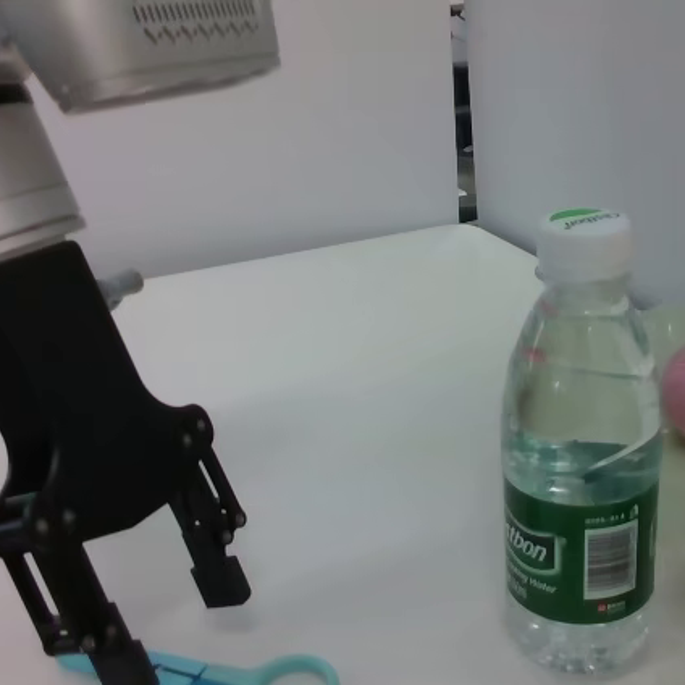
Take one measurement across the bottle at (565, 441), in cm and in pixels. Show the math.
Physical size: about 5.7 cm
Endpoints: (503, 441), (661, 441)
Size in pixels = 661 - 503 = 158 px
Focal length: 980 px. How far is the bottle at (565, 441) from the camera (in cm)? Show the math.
Depth = focal length * physical size / size in pixels = 980 * 5.7 / 158 = 35.4 cm
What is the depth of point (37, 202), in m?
0.316
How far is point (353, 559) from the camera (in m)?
0.465
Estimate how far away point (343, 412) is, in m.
0.603
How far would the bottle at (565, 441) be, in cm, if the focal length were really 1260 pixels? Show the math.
Depth = focal length * physical size / size in pixels = 1260 * 5.7 / 158 = 45.5 cm
